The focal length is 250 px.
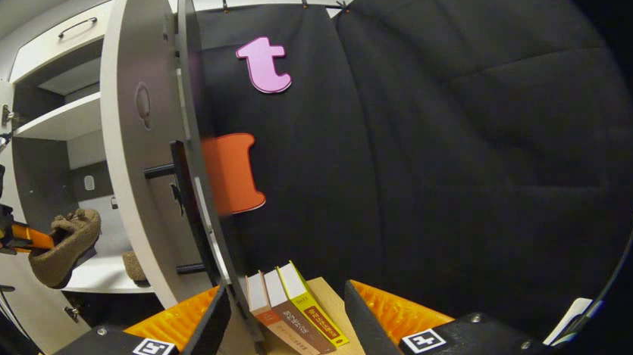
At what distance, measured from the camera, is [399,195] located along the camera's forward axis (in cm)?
98.1

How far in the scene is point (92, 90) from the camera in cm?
49.6

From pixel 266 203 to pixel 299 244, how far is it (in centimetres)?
23.3

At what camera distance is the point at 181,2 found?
328 mm

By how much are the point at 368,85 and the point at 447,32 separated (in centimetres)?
48.2

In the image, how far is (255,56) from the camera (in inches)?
33.72

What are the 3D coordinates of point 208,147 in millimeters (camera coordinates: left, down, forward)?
(217, -68, 447)

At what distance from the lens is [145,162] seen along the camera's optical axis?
170 mm

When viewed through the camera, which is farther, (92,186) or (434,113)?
(434,113)

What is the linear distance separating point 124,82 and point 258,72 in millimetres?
832

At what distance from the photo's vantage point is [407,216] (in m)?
0.96

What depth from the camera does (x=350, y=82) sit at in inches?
39.12

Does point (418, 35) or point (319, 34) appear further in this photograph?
point (319, 34)

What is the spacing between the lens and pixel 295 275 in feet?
1.74

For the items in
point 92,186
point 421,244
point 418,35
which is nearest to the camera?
point 92,186

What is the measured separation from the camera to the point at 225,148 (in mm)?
821

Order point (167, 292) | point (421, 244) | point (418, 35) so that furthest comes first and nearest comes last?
point (421, 244) > point (418, 35) > point (167, 292)

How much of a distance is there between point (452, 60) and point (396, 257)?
0.93 metres

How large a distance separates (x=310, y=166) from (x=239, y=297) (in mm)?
634

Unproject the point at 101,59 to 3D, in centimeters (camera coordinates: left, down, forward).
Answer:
(16.3, -10.8, 10.9)

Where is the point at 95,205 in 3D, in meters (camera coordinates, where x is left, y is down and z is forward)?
(0.713, 0.113, 0.536)

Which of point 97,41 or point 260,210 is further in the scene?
point 260,210

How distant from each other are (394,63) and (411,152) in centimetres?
41.3
